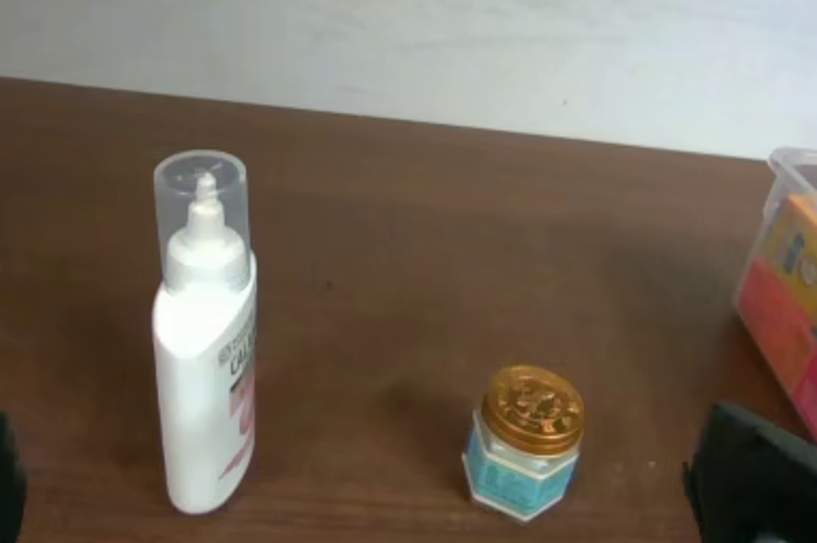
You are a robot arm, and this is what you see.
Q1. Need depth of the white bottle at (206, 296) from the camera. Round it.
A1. 23 cm

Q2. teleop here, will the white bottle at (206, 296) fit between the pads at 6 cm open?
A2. yes

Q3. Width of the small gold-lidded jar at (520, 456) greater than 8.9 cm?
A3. no

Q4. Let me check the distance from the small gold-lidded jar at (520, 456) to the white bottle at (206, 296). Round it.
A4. 13 cm

